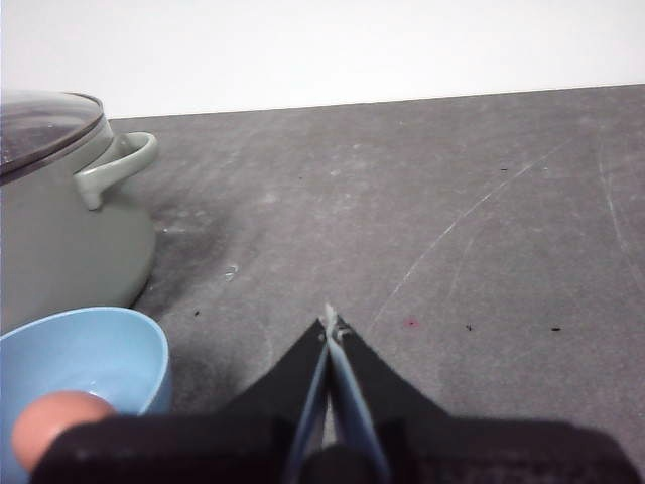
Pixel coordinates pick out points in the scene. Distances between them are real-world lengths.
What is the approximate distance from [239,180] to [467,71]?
0.403 m

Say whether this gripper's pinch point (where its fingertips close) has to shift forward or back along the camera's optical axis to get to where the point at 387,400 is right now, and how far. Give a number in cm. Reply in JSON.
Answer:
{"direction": "back", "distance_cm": 5.0}

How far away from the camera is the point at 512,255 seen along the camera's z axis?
35.9 centimetres

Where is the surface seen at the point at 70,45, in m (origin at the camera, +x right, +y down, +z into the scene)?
(-0.448, -0.335, 0.784)

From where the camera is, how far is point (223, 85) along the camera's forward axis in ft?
2.570

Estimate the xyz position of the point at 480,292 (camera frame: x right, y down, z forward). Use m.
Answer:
(0.107, 0.038, 0.327)

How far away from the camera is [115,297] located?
0.311m

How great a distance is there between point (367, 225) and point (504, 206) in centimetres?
12.9

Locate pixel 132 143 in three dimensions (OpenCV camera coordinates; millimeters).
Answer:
(-142, -70, 327)

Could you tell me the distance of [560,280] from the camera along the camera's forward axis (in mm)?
327

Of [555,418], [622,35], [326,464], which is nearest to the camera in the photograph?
[326,464]

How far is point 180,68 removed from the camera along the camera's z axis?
0.777 meters

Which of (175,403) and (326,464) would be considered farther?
(175,403)

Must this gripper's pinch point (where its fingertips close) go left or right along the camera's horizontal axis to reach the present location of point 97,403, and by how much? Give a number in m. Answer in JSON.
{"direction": "left", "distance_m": 0.118}

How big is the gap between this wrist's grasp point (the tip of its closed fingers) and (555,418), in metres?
0.171

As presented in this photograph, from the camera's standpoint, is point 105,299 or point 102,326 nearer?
point 102,326

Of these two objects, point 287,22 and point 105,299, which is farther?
point 287,22

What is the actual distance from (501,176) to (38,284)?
0.416 metres

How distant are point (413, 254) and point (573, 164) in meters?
0.230

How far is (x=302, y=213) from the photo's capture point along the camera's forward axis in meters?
0.460

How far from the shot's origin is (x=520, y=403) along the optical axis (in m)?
0.248

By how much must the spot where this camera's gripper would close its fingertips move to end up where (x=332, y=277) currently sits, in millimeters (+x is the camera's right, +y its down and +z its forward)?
(1, 4, 230)

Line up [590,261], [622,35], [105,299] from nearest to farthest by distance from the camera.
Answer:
1. [105,299]
2. [590,261]
3. [622,35]

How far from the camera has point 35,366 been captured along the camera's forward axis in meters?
0.262

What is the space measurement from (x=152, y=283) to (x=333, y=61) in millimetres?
495

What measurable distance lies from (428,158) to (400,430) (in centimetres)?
50.1

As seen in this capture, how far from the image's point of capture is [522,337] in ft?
0.944
